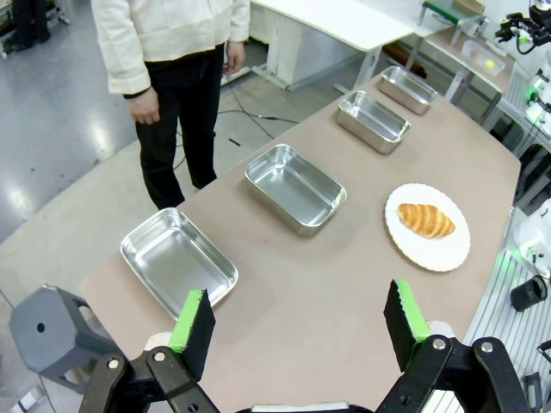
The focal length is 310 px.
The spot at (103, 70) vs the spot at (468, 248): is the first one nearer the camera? Nope
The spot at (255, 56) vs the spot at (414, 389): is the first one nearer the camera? Nope
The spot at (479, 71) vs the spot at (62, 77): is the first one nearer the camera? Yep
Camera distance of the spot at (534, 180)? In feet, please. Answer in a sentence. That's 6.3 feet.
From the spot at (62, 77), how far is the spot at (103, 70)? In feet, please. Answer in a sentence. I get 1.4 feet.
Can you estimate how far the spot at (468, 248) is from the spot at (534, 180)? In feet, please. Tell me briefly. 7.1 feet or so.
